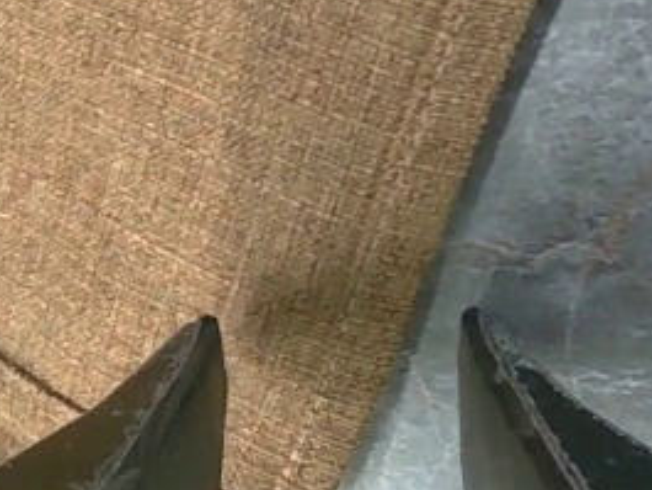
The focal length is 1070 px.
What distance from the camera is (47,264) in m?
0.175

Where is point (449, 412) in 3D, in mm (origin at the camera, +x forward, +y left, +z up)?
(159, -18, -25)

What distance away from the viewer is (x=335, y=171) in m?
0.147

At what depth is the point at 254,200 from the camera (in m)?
0.154

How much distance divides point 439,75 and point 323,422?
0.191ft

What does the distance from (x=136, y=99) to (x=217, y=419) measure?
0.162 feet

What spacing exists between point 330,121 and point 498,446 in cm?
5.5

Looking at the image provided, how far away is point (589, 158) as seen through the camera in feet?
0.446

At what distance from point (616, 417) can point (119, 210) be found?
0.080 meters

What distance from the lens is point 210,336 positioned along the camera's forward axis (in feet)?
0.454

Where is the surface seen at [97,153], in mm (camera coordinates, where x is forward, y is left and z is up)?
(162, 35, 14)

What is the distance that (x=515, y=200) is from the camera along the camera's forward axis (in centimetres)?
14.2

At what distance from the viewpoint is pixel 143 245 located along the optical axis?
165mm

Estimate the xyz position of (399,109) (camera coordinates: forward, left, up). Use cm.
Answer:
(14.1, -1.0, 1.8)

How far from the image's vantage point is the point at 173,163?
15.7 centimetres

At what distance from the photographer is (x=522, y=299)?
0.147m

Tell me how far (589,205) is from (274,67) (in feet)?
0.151
